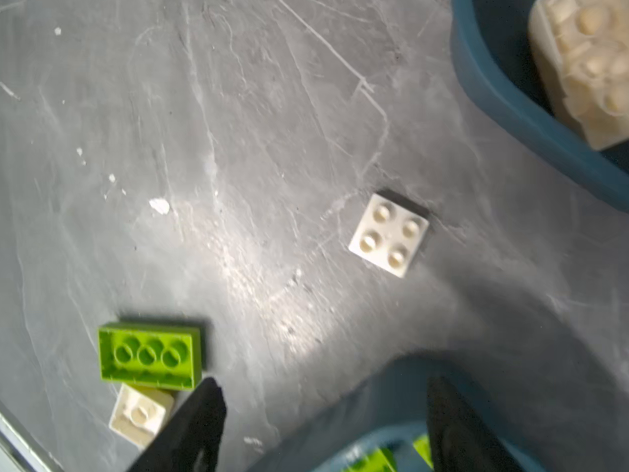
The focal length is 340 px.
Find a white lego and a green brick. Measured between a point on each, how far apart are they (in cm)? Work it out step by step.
White lego: pixel (389, 233), depth ≈ 17.3 cm
Green brick: pixel (146, 354), depth ≈ 20.6 cm
Offset across the image ≈ 16.0 cm
Depth offset = 20.6 - 17.3 = 3.3 cm
Distance = √(offset across the image² + depth offset²) = √(16.0² + 3.3²) = 16.3 cm
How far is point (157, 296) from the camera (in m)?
0.211
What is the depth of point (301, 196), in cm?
18.9
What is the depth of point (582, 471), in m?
0.177
